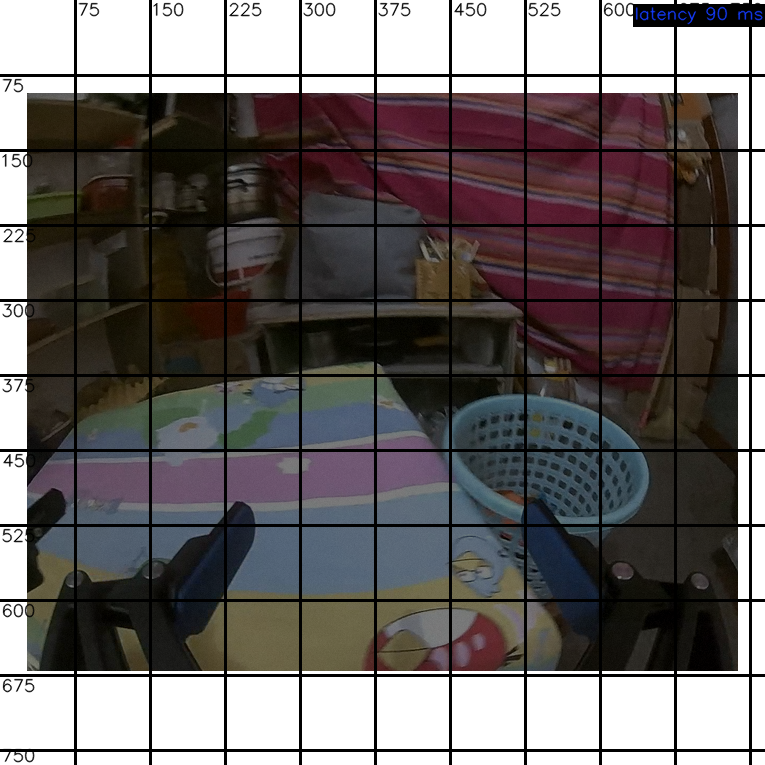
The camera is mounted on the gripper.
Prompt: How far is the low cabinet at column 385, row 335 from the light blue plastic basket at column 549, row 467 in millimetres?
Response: Roughly 694 mm.

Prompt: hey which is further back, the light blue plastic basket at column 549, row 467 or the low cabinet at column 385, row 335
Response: My answer is the low cabinet.

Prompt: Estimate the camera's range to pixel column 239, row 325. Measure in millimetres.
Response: The camera is 971 mm from pixel column 239, row 325.

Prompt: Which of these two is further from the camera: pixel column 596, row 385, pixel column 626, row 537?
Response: Pixel column 596, row 385 lies farther out.

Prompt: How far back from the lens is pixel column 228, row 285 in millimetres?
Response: It's 1064 mm away.

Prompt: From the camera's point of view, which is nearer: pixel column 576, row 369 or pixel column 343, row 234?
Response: Pixel column 343, row 234 sits closer.

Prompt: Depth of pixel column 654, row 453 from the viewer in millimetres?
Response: That's 1027 mm.

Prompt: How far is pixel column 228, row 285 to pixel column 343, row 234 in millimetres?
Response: Approximately 471 mm.

